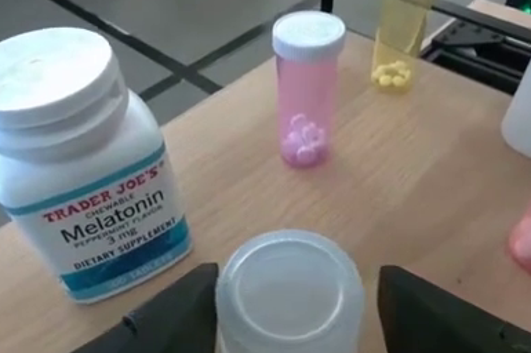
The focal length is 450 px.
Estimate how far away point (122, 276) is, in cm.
15.7
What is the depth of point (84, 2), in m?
2.493
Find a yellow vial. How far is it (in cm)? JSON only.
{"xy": [407, 18], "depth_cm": 20.9}
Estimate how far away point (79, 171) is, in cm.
12.0
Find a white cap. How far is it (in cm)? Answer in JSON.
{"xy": [288, 309], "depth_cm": 9.7}
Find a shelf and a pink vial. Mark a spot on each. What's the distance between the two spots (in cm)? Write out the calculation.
Shelf: at (429, 177), depth ≈ 19.3 cm
Pink vial: at (308, 88), depth ≈ 17.6 cm
Offset in the image plane ≈ 6.4 cm
Depth offset = 19.3 − 17.6 = 1.7 cm
Straight-line distance = √(offset in the image plane² + depth offset²) = √(6.4² + 1.7²) = 6.6 cm
